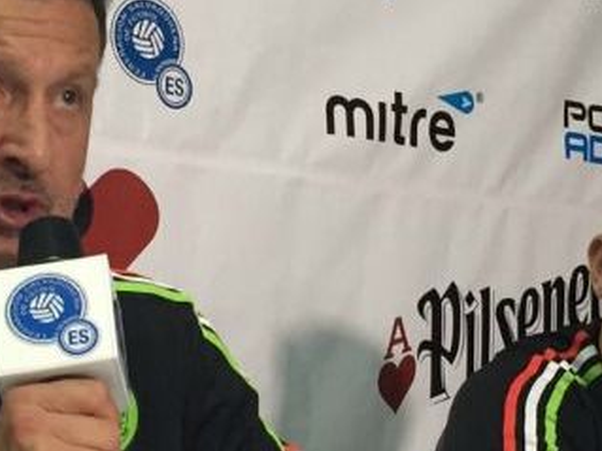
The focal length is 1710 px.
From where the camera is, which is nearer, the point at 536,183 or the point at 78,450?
the point at 78,450

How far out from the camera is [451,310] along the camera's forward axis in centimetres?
259

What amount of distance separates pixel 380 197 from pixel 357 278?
0.13 metres

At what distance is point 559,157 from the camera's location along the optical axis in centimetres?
278

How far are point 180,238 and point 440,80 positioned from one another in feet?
1.84

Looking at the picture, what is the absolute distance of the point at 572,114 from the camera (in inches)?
110

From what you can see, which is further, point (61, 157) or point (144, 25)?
point (144, 25)

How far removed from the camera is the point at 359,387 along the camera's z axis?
2452mm

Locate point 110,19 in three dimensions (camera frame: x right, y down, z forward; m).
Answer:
(-0.24, -0.26, 2.16)

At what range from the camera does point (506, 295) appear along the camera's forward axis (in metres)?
2.67

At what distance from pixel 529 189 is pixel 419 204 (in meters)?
0.26

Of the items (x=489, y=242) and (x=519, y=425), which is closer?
(x=519, y=425)

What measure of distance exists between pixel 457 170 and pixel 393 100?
175 millimetres

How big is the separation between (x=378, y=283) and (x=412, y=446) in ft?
0.82

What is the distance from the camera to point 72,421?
104 centimetres

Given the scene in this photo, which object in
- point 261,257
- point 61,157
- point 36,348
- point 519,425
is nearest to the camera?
point 36,348

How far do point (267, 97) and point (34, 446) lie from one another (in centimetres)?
135

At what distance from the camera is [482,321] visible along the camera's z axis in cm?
263

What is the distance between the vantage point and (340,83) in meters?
2.45

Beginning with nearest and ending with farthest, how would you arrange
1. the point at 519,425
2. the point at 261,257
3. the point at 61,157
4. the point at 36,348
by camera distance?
the point at 36,348, the point at 61,157, the point at 519,425, the point at 261,257

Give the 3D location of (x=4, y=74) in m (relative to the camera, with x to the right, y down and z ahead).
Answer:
(-0.25, -0.13, 1.42)

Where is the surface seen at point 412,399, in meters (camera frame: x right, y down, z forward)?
(0.16, 0.26, 2.53)

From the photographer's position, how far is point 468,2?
8.68 ft
